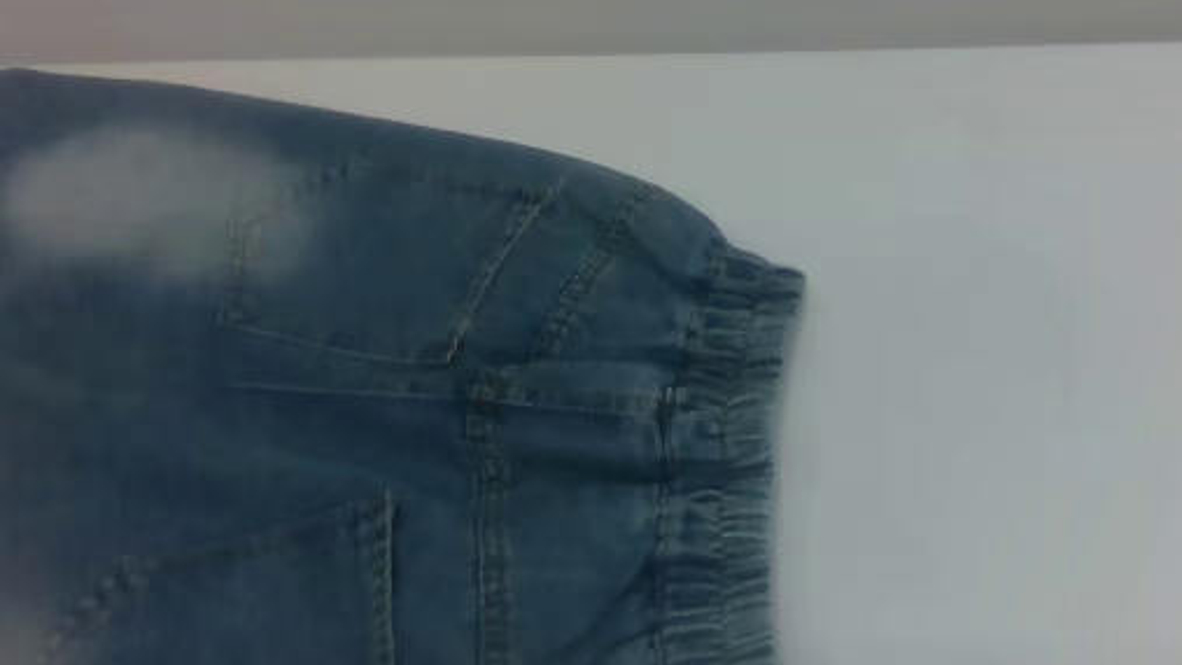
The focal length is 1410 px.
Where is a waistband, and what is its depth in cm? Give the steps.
Pixel: (719, 514)
Edge pixels: (664, 486), (771, 494)
Apparent size = sqrt((771 - 664)^2 + (494 - 486)^2) = 107 px
Real size ≈ 4.0 cm
Depth = focal length * real size / apparent size = 1410 * 4.0 / 107 = 52.7 cm
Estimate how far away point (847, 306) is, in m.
0.598
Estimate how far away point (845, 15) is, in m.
0.729
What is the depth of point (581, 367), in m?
0.566
